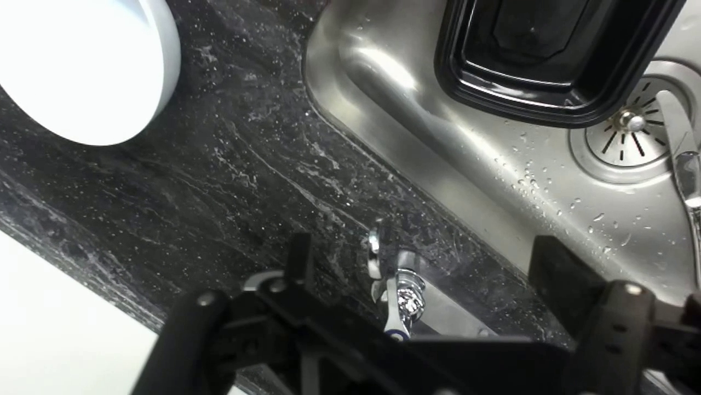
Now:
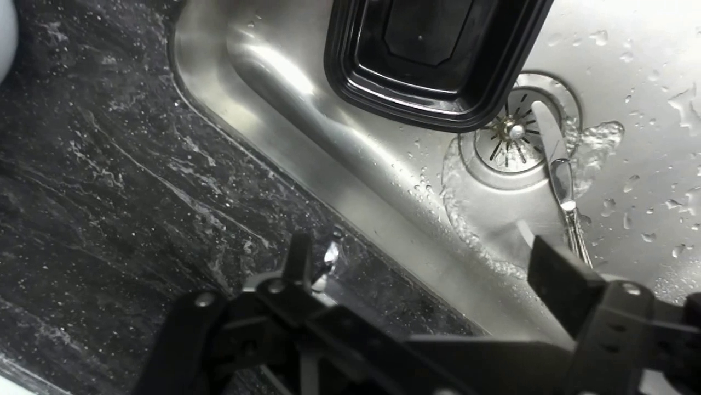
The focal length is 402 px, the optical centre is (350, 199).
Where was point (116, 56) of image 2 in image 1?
[257, 73]
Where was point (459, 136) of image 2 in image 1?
[570, 130]
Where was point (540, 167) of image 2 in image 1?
[661, 160]
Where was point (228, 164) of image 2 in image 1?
[351, 168]
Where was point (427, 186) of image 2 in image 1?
[532, 181]
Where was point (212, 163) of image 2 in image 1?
[336, 167]
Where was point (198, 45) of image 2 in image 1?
[320, 55]
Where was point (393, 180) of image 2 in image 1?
[496, 175]
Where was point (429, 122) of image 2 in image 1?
[540, 117]
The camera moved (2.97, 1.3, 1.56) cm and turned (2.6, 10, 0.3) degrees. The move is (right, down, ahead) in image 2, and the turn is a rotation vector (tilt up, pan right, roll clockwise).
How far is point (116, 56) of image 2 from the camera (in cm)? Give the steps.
Match in image 1: (257, 73)
Lens distortion: small
Without the rotation = (257, 73) rotated by (-2.6, -10, -0.3) degrees = (180, 87)
Shift in x = 180 - 116 = 64 px
Pixels from centre = 180 - 350 = -170 px
Depth = (focal length * move right - pixels from centre * move ahead) / shift = (402 * 2.97 - (-170) * 1.56) / 64 = (1193.94 - (-265.2)) / 64 = 1459.14 / 64 = 22.8 cm
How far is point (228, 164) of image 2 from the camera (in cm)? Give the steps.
Match in image 1: (351, 168)
Lens distortion: small
Without the rotation = (351, 168) rotated by (-2.6, -10, -0.3) degrees = (280, 186)
Shift in x = 280 - 228 = 52 px
Pixels from centre = 280 - 350 = -70 px
Depth = (focal length * move right - pixels from centre * move ahead) / shift = (402 * 2.97 - (-70) * 1.56) / 52 = (1193.94 - (-109.2)) / 52 = 1303.14 / 52 = 25.1 cm
